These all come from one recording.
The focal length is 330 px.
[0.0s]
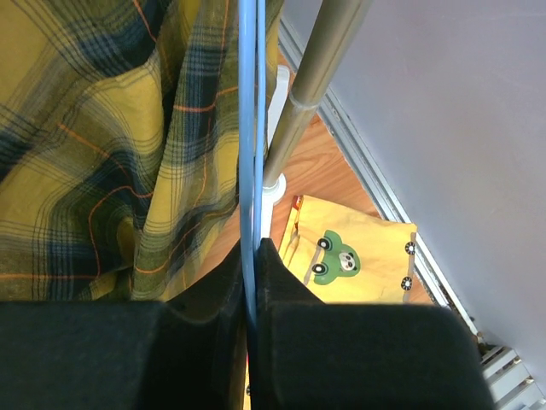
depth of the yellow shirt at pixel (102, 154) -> 22.2 centimetres
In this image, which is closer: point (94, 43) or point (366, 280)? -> point (94, 43)
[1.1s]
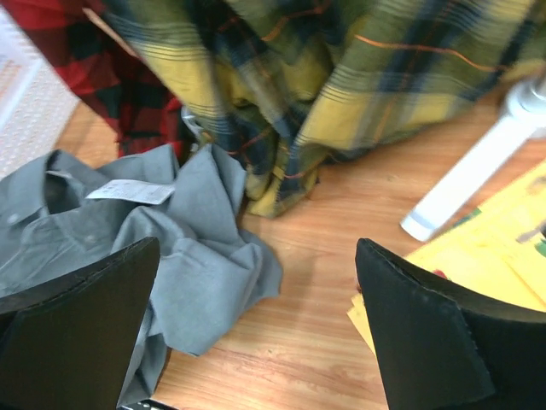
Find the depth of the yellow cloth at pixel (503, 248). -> 30.2 centimetres
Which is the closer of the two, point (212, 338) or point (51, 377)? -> point (51, 377)
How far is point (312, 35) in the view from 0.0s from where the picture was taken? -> 17.4 centimetres
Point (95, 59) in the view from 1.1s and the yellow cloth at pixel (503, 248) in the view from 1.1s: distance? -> 45.1 centimetres
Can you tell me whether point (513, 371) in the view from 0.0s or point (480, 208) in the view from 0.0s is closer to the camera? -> point (480, 208) in the view from 0.0s
